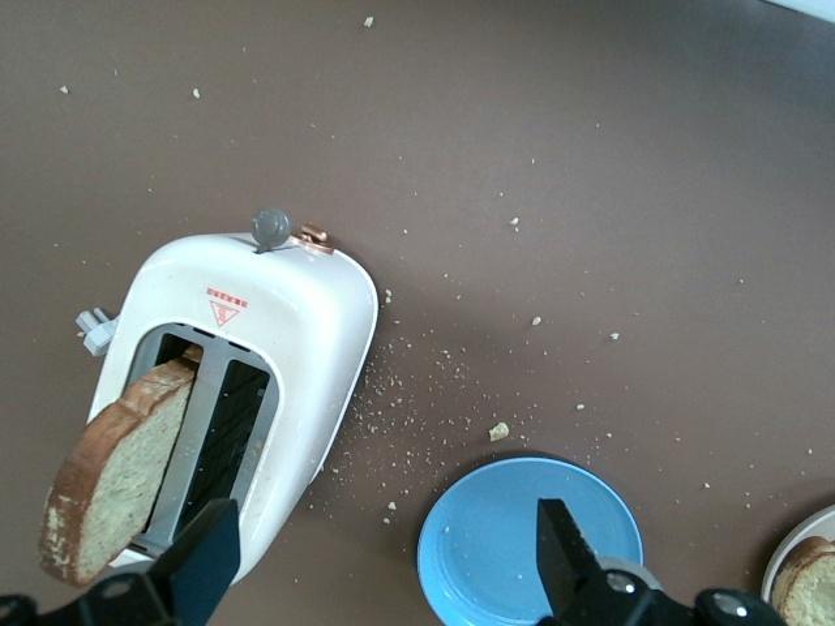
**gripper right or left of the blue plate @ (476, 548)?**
left

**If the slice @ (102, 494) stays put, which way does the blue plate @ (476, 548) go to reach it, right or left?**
left

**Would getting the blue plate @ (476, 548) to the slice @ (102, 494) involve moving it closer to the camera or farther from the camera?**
closer

